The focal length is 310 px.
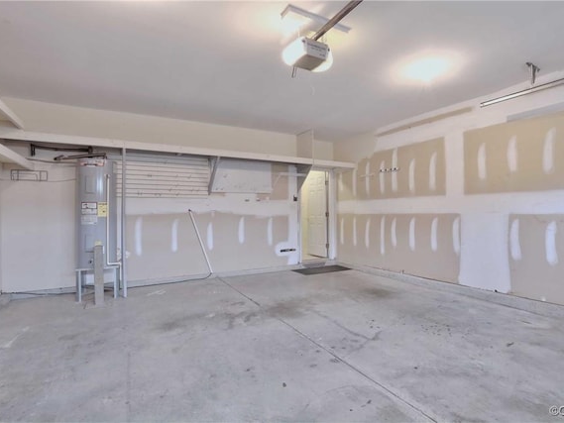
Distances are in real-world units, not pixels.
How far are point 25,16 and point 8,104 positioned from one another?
2.44 meters

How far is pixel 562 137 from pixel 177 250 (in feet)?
17.9

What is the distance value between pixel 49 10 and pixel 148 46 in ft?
2.40

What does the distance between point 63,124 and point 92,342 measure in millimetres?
3371

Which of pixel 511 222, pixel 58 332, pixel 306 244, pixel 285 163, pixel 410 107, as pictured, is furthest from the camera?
pixel 306 244

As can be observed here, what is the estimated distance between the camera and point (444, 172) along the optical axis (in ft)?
14.9

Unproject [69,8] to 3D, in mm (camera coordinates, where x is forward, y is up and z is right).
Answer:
(2420, 1560, -1623)

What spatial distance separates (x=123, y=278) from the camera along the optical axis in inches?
173

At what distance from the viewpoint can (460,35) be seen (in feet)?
8.69

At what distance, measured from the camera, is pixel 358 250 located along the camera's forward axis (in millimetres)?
6143

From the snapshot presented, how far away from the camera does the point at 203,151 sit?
4.83m

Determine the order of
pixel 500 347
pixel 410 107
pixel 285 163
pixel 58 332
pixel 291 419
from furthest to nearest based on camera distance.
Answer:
pixel 285 163, pixel 410 107, pixel 58 332, pixel 500 347, pixel 291 419

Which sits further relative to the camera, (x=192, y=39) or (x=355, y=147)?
(x=355, y=147)

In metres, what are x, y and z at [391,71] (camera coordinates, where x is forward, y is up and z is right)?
(3.39, 1.57, 1.23)

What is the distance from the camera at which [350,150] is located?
6.36m

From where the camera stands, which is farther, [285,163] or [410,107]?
[285,163]

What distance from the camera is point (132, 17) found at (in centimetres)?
250

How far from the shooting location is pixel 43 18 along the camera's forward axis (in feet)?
8.36

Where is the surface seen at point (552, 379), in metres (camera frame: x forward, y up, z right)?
(2.05, -1.17, 1.88)

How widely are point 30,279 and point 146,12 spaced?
156 inches

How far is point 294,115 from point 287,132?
112 centimetres

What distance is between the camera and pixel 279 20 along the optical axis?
8.19 ft

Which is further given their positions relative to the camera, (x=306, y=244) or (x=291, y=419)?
(x=306, y=244)
